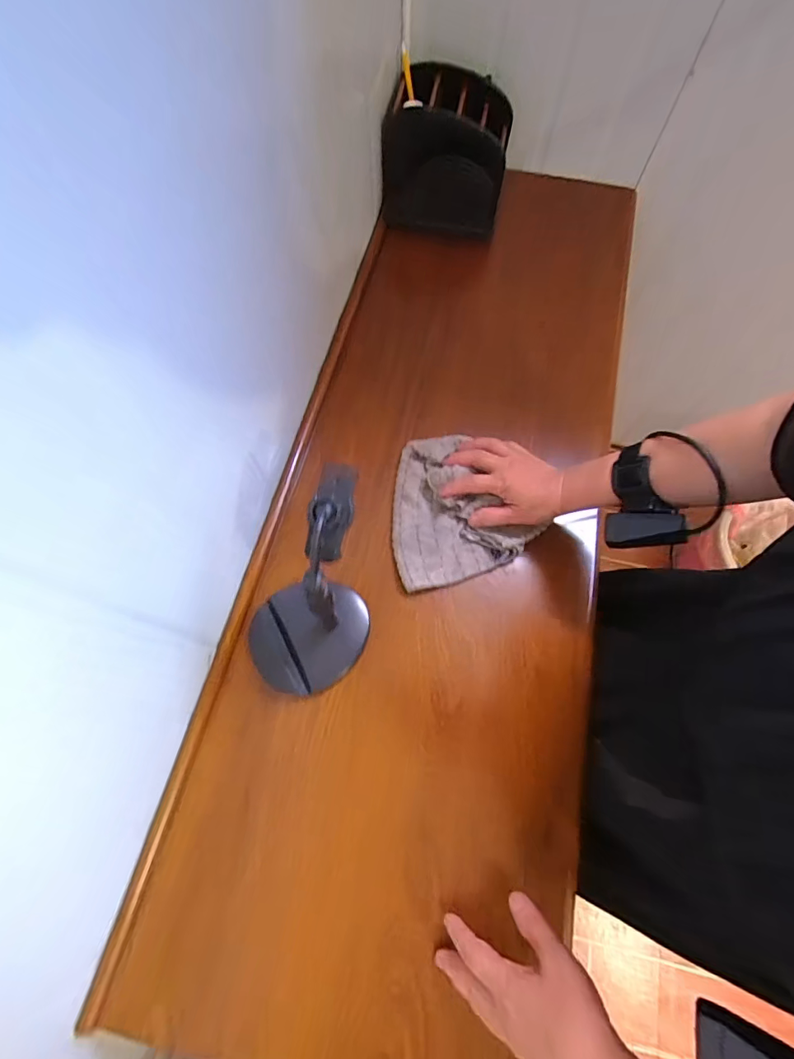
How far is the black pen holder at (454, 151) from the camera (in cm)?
66.9
